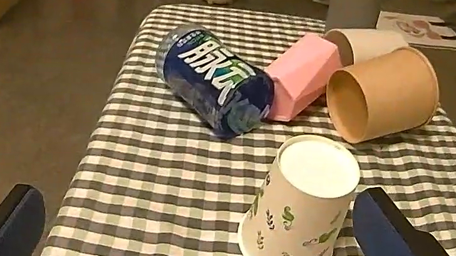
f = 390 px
**Question:** If a printed copy of the photo were rotated by 180 degrees once, where would the pink box at (300, 74) be, left or right?
**Answer:** left

**Question:** Turning the photo upside down by spinning it 180 degrees, on which side would the white paper cup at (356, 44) appear, right or left?
**Answer:** left

**Question:** For the white paper cup to come early in a sideways sweep across the picture, which side should the sweep start on, right or left?
**Answer:** right

